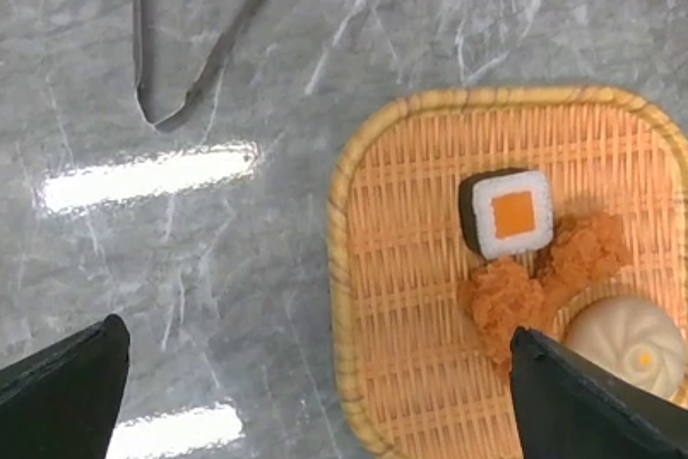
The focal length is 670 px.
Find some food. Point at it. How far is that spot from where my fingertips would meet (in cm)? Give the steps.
Where the fingertips would meet: at (316, 339), depth ≈ 14.9 cm
Food: at (551, 273), depth ≈ 33.9 cm
Ahead = object depth − fingertip depth = 33.9 − 14.9 = 19.0 cm
Right of the fingertips ≈ 11.1 cm
Down from the fingertips ≈ -1.1 cm
Straight-line distance = √(ahead² + right² + down²) = √(19.0² + 11.1² + (-1.1)²) = 22.0 cm
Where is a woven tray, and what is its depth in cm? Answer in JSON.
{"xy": [363, 187], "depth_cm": 33.1}
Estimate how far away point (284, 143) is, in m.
0.344
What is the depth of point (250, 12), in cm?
33.8
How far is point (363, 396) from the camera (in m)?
0.336
